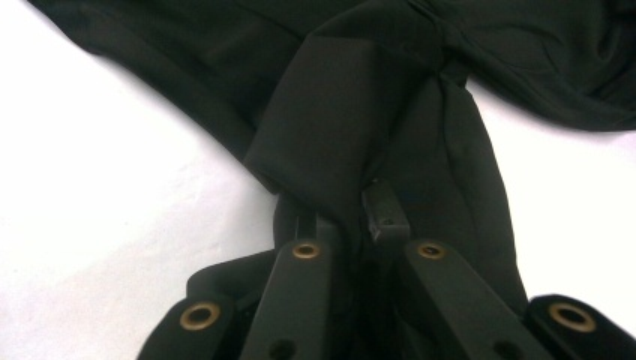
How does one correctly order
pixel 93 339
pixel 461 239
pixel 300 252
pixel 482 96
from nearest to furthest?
pixel 300 252 < pixel 93 339 < pixel 461 239 < pixel 482 96

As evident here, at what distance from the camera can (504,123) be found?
203 mm

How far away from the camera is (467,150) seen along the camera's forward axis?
0.550 feet

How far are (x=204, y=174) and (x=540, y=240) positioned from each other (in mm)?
170

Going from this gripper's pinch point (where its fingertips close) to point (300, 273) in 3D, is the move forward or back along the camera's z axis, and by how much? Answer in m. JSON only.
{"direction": "back", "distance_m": 0.050}

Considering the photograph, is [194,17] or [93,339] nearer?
[93,339]

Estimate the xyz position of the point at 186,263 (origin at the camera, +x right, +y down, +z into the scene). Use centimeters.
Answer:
(-4.8, 3.0, 11.8)

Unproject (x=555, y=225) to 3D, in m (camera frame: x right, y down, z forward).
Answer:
(0.129, 0.025, 0.176)

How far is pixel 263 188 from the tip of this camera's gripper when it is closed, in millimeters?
42

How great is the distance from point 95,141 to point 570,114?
27.2cm

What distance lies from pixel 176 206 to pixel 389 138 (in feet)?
0.333

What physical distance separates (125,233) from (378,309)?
0.306 feet

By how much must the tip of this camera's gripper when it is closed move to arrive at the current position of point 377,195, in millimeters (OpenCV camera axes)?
(8, -3, -17)

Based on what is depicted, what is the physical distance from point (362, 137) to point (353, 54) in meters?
0.044

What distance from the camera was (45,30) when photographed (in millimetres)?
145

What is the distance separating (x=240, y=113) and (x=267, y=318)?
0.105 metres

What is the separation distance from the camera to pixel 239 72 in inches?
6.16

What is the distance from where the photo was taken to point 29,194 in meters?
0.114

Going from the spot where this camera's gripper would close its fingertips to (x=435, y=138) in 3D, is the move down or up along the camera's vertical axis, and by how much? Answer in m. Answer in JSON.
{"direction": "up", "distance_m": 0.029}

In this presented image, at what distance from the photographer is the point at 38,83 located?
133 mm

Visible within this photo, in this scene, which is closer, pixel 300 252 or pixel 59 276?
pixel 300 252

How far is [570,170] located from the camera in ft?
0.657

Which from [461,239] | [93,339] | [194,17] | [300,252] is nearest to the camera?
[300,252]

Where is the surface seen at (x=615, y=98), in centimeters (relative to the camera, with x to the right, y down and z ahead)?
(20.7, -5.7, 22.5)

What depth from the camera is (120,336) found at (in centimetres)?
10.3

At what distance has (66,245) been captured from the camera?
110mm

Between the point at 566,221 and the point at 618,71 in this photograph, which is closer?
the point at 566,221
